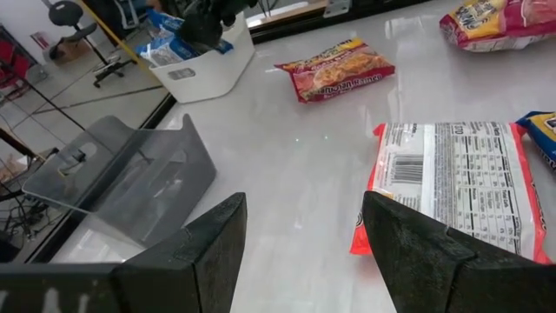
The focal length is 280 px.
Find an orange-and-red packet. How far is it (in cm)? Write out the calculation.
Location: (337, 67)
Edge pixels: (294, 84), (379, 54)
Span in pixels = sqrt((379 - 294)^2 + (84 - 54)^2) = 90 px
Real span: about 11.8 cm
Distance = focal length * real span / span in pixels = 280 * 11.8 / 90 = 36.7 cm
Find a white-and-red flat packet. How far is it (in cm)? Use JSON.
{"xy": [452, 188], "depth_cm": 20.2}
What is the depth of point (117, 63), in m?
4.117
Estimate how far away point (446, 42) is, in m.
0.390
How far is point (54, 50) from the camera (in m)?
5.066
